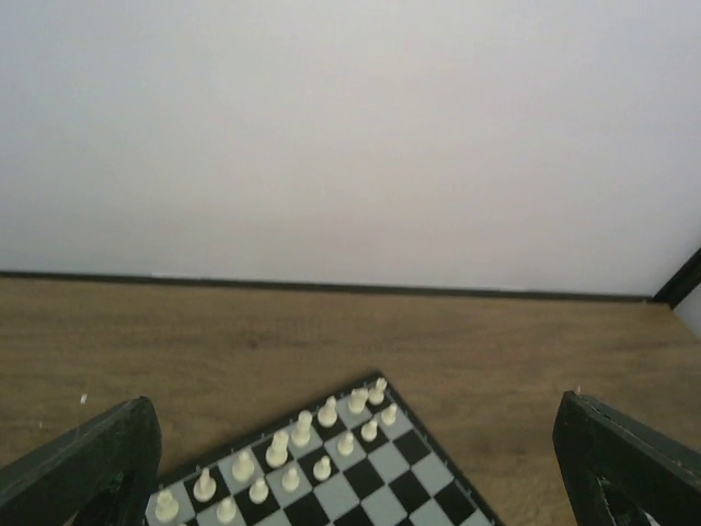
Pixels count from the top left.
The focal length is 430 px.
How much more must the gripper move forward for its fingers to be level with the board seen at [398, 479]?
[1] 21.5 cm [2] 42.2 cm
1

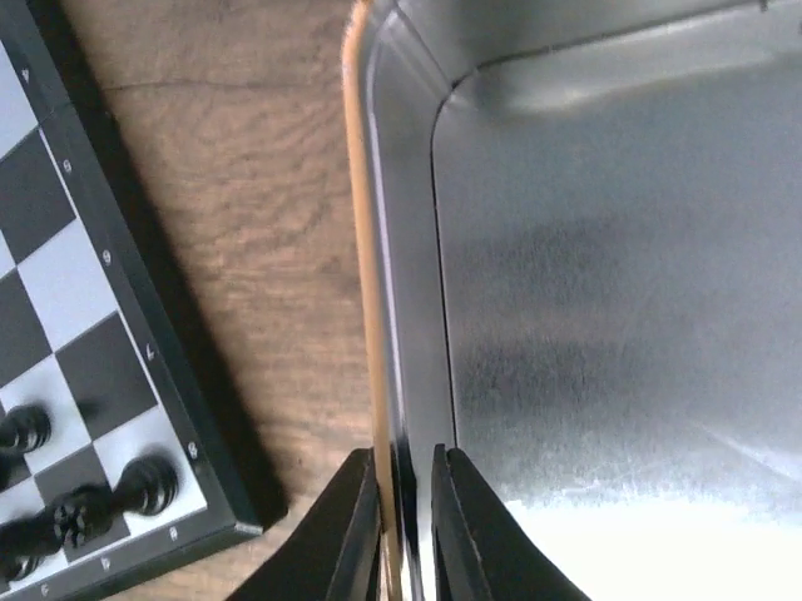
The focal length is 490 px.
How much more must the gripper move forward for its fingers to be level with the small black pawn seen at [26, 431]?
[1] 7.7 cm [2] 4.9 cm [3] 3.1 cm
2

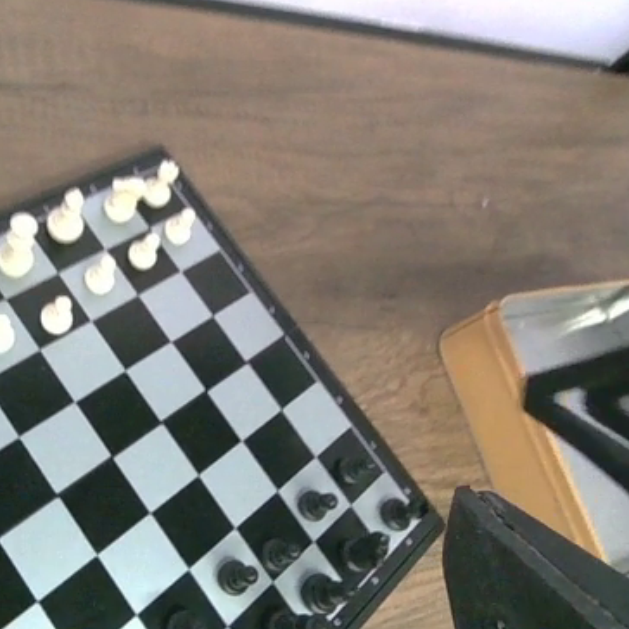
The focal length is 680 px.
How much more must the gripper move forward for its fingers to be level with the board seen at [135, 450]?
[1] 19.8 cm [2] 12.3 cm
1

